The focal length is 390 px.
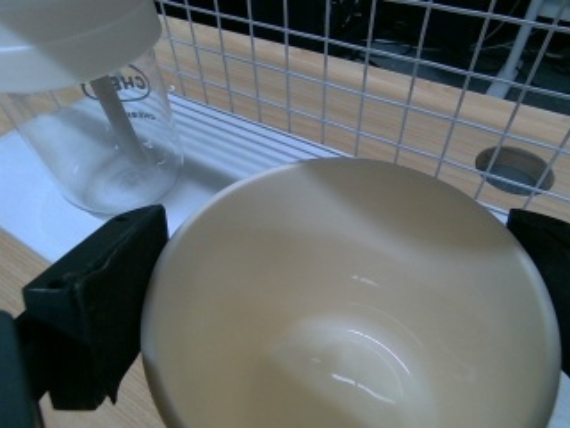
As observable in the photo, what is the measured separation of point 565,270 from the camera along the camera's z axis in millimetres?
72

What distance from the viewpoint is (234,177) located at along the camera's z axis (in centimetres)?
23.7

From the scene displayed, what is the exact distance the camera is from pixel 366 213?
0.099 meters

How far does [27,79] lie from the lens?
147 mm

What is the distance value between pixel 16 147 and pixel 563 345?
0.322m

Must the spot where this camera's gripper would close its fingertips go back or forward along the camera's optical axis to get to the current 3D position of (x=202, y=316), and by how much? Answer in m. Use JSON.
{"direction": "back", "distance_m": 0.023}

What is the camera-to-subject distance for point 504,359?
0.248 feet

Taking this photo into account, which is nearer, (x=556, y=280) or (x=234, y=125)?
(x=556, y=280)

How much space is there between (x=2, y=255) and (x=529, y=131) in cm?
36.0

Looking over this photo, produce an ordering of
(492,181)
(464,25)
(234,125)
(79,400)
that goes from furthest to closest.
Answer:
(464,25) > (234,125) > (492,181) > (79,400)

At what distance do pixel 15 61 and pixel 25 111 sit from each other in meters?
0.027

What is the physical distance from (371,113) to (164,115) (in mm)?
166

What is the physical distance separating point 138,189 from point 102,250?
14.6cm

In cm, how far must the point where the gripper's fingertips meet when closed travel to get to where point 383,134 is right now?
19.1

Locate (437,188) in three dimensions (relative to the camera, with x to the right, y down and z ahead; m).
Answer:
(0.036, -0.006, 0.090)

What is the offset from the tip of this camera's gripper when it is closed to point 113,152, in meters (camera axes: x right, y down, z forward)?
(-0.094, -0.035, 0.073)

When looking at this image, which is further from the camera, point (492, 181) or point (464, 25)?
point (464, 25)

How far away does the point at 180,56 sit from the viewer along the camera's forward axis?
15.09 inches

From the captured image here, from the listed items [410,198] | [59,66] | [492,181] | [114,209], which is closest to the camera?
[410,198]

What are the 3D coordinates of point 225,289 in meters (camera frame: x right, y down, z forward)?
(-0.014, 0.018, 0.094)

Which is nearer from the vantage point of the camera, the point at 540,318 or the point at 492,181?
the point at 540,318

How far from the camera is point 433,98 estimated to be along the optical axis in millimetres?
311

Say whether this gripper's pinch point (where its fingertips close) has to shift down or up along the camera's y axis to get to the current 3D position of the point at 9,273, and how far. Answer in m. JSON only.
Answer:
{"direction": "down", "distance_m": 0.027}

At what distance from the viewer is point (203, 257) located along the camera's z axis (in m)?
0.091

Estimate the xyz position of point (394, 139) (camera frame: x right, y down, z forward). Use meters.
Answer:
(0.080, -0.053, 0.277)

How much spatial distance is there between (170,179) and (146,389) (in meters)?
0.110

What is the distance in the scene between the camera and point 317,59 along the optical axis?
0.366 meters
